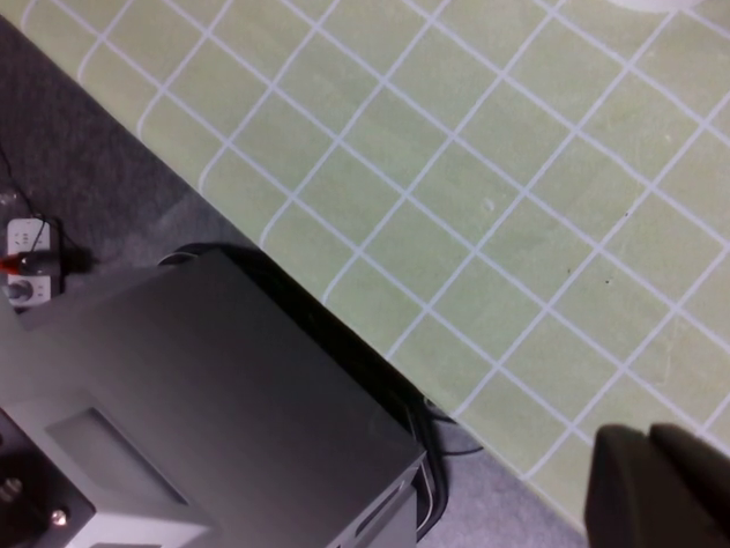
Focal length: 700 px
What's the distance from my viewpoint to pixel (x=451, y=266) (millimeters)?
378 mm
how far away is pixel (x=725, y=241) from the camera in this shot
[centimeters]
35.8 cm
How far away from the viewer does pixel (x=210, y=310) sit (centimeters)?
88.6 cm
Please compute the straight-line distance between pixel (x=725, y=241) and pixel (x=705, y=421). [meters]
0.092 m
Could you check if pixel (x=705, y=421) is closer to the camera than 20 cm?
nope
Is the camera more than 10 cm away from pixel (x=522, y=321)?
yep
